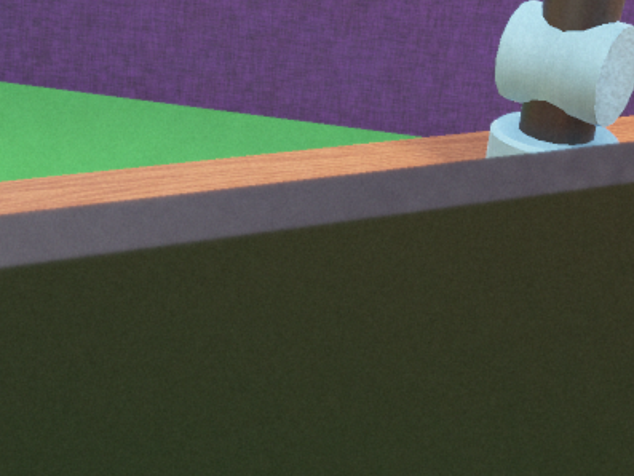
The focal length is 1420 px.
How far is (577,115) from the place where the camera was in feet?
3.871

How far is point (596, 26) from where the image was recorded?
1.163 m

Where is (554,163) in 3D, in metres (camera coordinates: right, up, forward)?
(0.049, 0.015, 0.296)

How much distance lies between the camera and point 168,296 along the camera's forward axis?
0.244 meters

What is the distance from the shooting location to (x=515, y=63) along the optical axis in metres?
1.184

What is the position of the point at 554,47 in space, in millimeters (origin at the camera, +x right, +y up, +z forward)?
(194, 155, 1165)

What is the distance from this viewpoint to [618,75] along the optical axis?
1179 millimetres

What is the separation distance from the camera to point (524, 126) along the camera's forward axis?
1.212 metres

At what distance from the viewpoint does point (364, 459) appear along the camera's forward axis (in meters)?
0.283

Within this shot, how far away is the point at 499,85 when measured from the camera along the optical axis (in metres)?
1.208

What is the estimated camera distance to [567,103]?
3.844 ft
